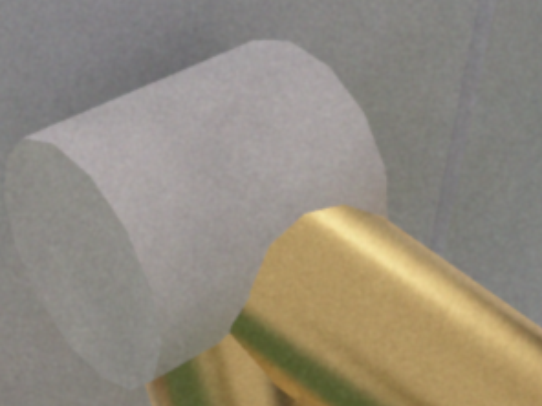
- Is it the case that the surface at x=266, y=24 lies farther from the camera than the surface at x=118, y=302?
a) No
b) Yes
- b
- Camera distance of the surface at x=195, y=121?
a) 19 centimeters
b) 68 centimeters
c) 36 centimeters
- c
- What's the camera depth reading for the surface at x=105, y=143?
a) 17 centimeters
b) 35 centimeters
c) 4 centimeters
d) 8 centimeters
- b
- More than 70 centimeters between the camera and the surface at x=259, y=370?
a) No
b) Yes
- a
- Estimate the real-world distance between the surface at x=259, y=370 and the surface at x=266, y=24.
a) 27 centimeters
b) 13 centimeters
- b
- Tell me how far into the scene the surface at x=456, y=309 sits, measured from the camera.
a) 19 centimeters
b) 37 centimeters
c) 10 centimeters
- b
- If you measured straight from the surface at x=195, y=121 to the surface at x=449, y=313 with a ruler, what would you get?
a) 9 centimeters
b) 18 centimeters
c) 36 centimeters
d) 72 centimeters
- a
